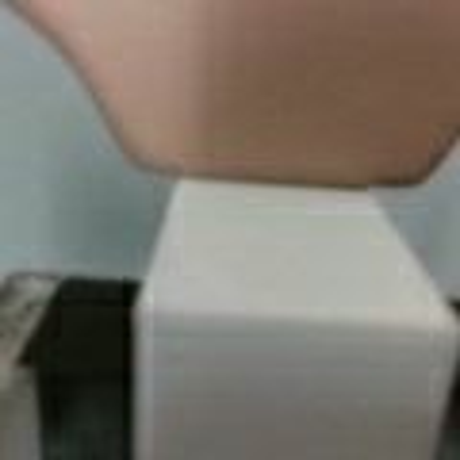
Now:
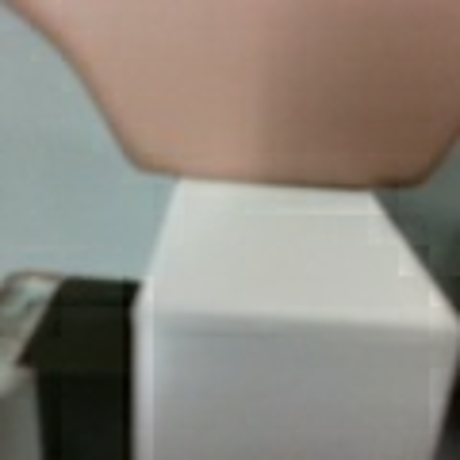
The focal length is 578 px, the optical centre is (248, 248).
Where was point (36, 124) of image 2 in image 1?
out of view
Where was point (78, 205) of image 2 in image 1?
out of view
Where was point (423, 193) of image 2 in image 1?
out of view
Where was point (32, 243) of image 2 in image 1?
out of view
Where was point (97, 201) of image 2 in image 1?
out of view
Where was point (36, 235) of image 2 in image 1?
out of view
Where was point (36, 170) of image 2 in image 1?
out of view
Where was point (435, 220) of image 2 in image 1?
out of view
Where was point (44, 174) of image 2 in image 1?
out of view
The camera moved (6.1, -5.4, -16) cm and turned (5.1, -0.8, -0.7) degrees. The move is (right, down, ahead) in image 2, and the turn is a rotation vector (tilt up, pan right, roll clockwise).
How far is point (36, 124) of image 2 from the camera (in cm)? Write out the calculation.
In image 1: out of view, so can't triangulate
Depth ~ 32.8 cm
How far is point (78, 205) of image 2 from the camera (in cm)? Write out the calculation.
In image 1: out of view, so can't triangulate
Depth ~ 34.2 cm
